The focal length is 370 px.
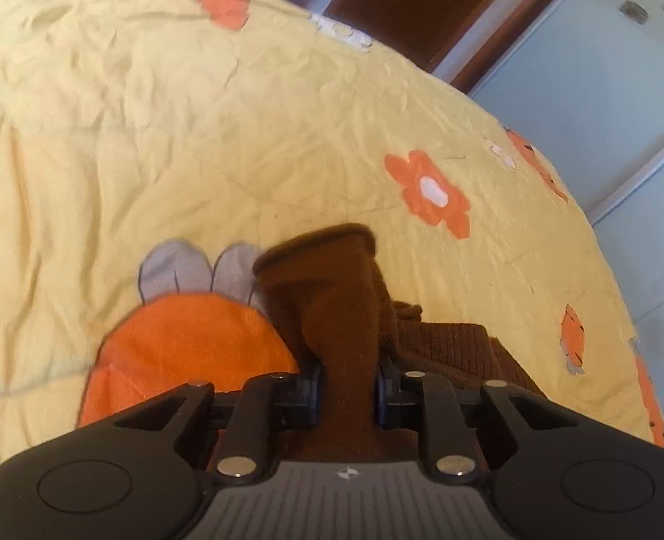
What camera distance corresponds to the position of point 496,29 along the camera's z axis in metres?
1.14

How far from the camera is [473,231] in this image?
0.32 m

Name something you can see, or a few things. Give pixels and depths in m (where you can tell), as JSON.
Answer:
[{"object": "yellow bedspread", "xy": [152, 133], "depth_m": 0.188}, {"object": "white wardrobe", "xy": [652, 99]}]

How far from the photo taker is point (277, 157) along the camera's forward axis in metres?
0.23

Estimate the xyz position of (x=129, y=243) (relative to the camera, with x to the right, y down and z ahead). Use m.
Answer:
(-0.090, -0.012, 0.149)

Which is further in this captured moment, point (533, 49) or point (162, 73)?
point (533, 49)

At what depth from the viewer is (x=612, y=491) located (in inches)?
1.64

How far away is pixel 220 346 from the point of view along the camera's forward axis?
14.6 centimetres

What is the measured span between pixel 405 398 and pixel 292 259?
0.09 metres

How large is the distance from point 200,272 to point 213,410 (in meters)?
0.08

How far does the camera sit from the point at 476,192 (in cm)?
36.8

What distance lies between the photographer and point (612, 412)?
0.977 ft

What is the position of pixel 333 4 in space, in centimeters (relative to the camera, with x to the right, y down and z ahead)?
(-0.7, -161.5, 186.4)

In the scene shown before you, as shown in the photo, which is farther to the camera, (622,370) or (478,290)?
(622,370)

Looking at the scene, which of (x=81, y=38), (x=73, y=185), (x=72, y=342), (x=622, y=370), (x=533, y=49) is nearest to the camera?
(x=72, y=342)

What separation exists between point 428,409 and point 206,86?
0.25m

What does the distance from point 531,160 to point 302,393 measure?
67.7 cm

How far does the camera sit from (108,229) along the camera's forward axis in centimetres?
14.6
